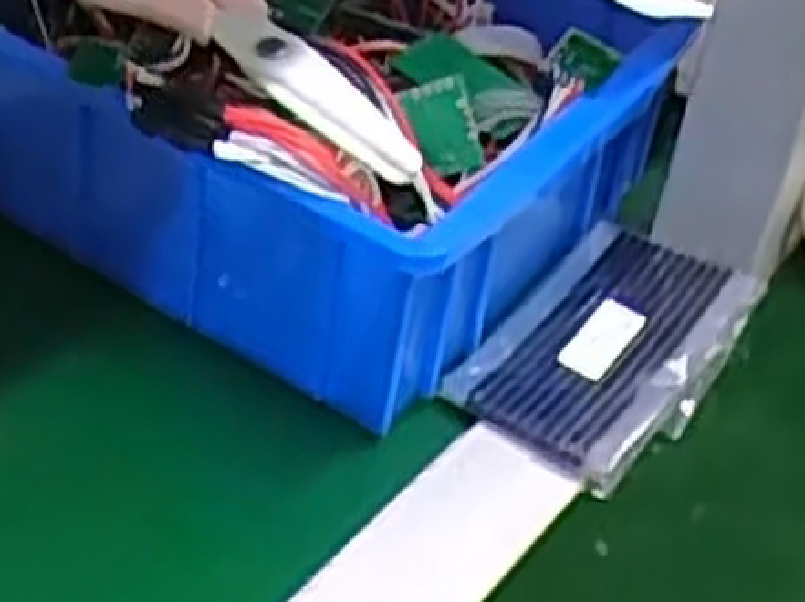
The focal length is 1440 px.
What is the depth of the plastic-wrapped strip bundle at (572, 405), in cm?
49.5
